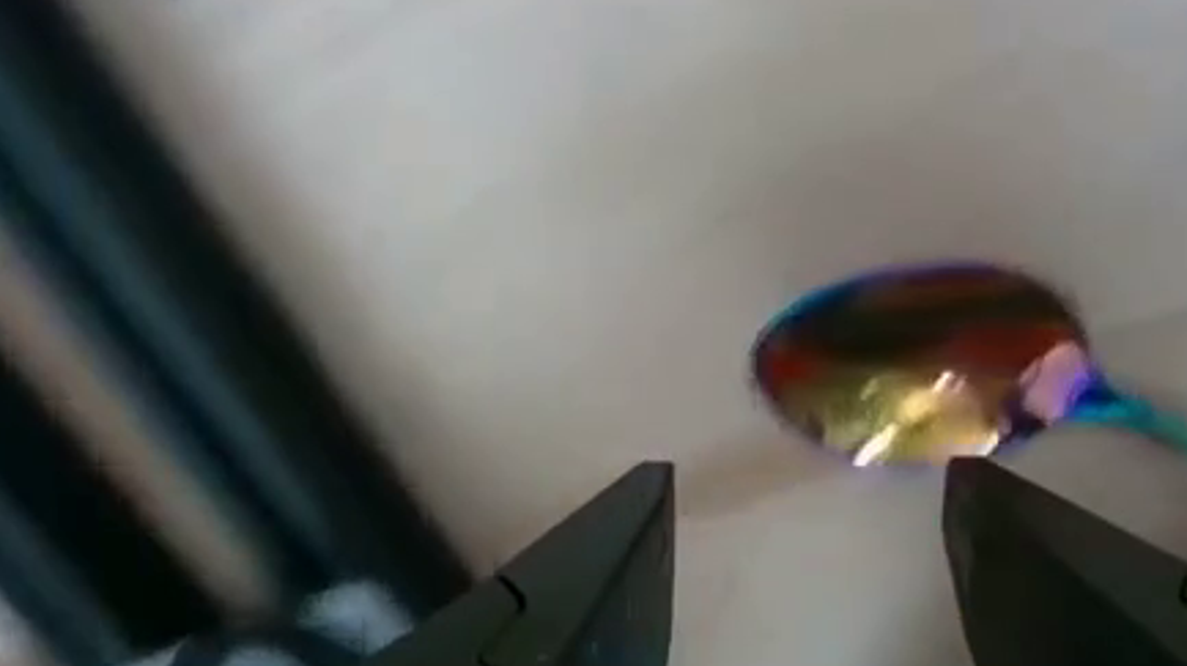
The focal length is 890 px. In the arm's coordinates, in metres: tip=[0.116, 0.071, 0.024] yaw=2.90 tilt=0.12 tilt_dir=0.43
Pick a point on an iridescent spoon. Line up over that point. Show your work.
Iridescent spoon: at (922, 363)
Going straight down, the gripper lands at: (803, 422)
Gap right in the image ≈ 0.015 m
Gap up in the image ≈ 0.009 m
Image right, in the arm's axes = (cos(yaw), sin(yaw)) = (cos(2.90), sin(2.90)) = (-0.971, 0.239)
Image up, in the arm's axes = (-sin(yaw), cos(yaw)) = (-0.239, -0.971)
Move = gap right * image right + gap up * image up = 0.015 * (-0.971, 0.239) + 0.009 * (-0.239, -0.971) = (-0.017, -0.005) m
Goal = tip + move = (0.116, 0.071) + (-0.017, -0.005) = (0.099, 0.066) m
Distance to move = sqrt((-0.017)^2 + (-0.005)^2) = 0.018 m
Already lined up (within 0.02 m)? 0.018 < 0.02, so yes
